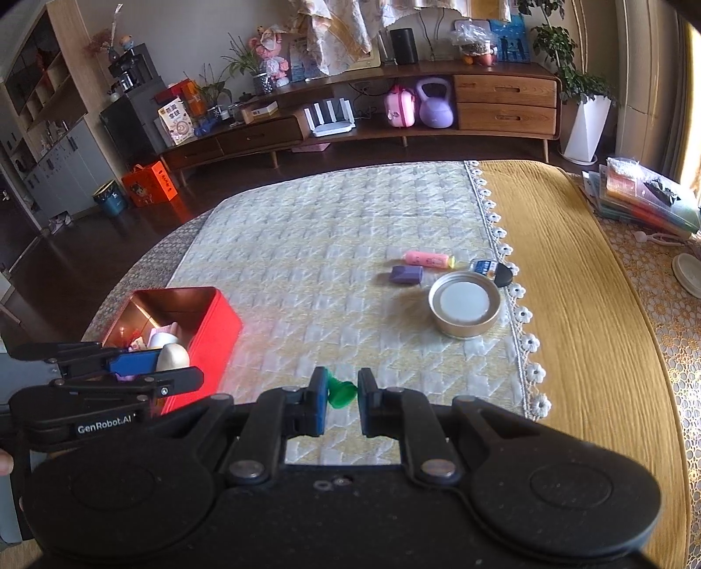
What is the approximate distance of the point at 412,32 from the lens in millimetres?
1242

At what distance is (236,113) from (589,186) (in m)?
1.86

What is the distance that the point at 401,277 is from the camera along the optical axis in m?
0.37

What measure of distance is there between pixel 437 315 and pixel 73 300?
2325 mm

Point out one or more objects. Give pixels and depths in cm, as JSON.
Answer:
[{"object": "red box", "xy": [210, 324], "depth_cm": 34.0}, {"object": "small blue-labelled bottle", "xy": [491, 269], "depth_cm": 34.1}]

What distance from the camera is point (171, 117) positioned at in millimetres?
1759

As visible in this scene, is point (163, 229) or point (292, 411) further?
point (163, 229)

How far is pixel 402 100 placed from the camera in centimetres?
135.4

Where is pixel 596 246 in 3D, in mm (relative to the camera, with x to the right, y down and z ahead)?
(339, -70, 339)

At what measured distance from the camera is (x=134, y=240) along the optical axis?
1847 millimetres

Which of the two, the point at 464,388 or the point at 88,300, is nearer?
the point at 464,388

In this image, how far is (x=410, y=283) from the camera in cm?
37.7

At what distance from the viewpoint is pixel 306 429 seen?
0.316ft

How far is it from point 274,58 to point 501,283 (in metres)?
1.91

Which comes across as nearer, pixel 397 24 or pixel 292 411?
pixel 292 411

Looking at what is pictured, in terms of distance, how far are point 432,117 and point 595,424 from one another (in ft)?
5.00

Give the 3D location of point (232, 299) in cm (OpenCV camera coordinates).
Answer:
(-15.5, 0.1, 43.6)

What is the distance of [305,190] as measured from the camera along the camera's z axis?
22.95 inches
